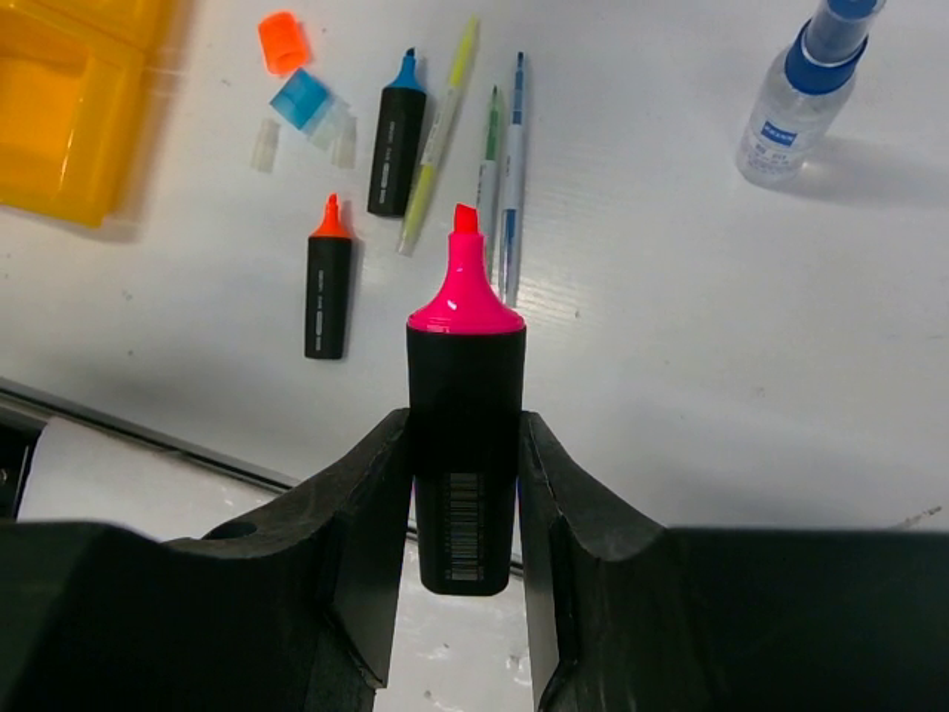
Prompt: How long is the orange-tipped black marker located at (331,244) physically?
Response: 9.8 centimeters

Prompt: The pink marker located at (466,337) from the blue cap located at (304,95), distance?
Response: 30.1 centimeters

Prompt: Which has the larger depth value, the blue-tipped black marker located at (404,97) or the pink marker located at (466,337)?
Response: the blue-tipped black marker

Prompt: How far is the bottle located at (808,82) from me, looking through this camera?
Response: 20.5 centimeters

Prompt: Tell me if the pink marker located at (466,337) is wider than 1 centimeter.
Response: yes

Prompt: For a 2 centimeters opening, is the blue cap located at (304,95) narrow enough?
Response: no

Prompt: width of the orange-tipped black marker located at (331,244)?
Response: 2.5 centimeters

